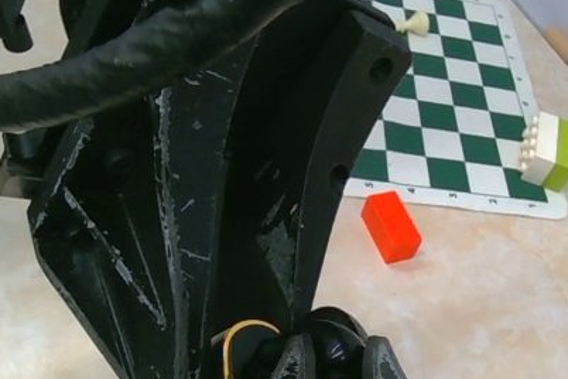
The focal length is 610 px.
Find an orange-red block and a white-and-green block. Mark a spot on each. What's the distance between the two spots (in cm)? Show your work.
Orange-red block: pixel (397, 238), depth ≈ 45.9 cm
White-and-green block: pixel (550, 135), depth ≈ 55.5 cm
Offset in the image plane ≈ 17.5 cm
Depth offset = 55.5 − 45.9 = 9.6 cm
Total distance = √(offset in the image plane² + depth offset²) = √(17.5² + 9.6²) = 20.0 cm
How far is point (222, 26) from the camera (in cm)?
7.7
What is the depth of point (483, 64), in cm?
64.7
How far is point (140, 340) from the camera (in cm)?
15.7
